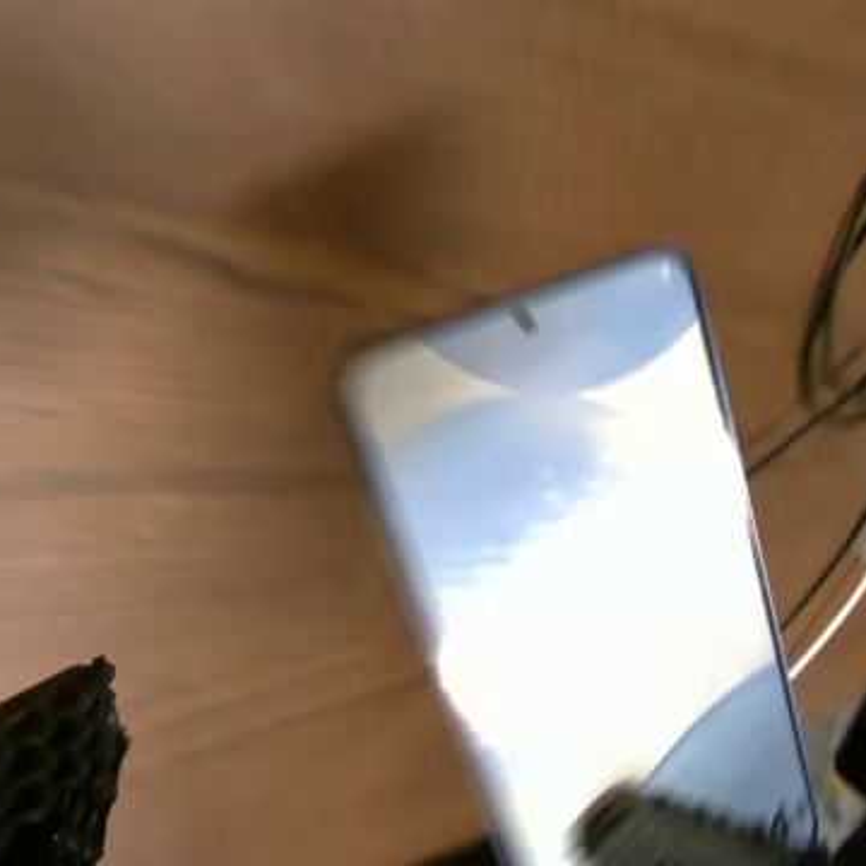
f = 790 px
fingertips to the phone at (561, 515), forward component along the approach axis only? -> 6.1 centimetres.
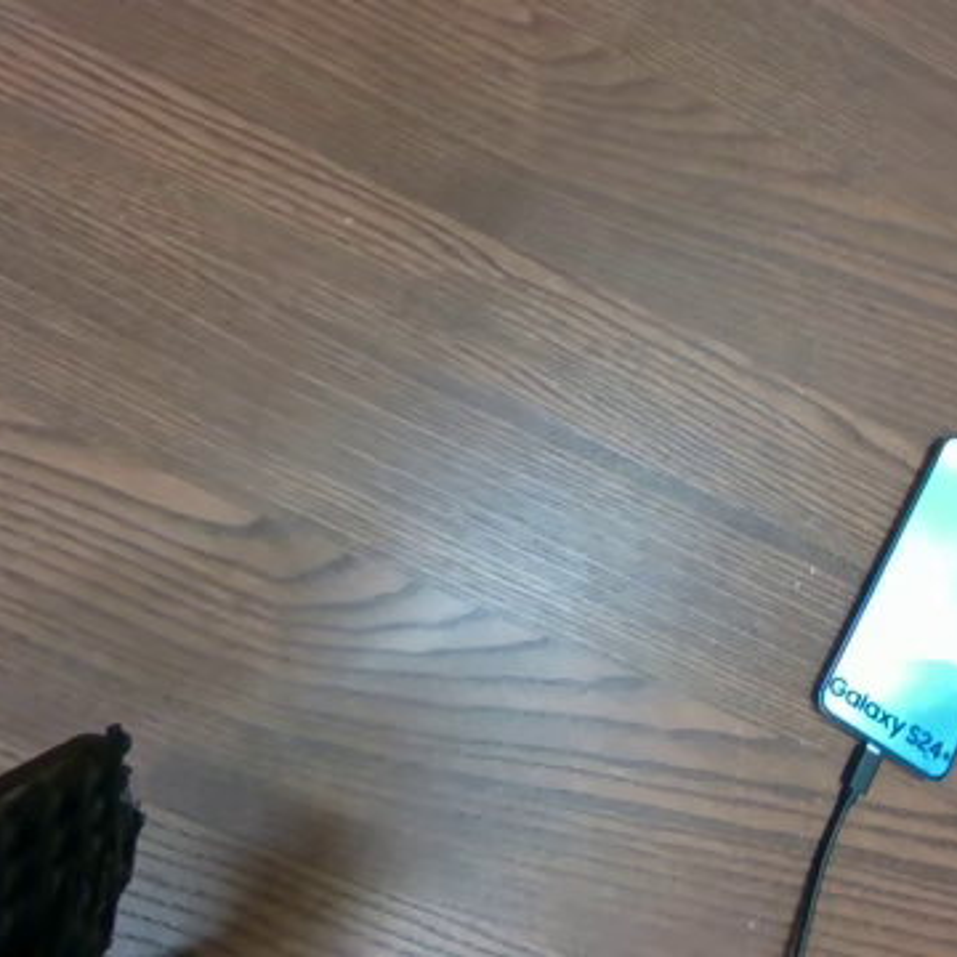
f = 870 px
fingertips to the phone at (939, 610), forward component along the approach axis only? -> 27.8 centimetres.
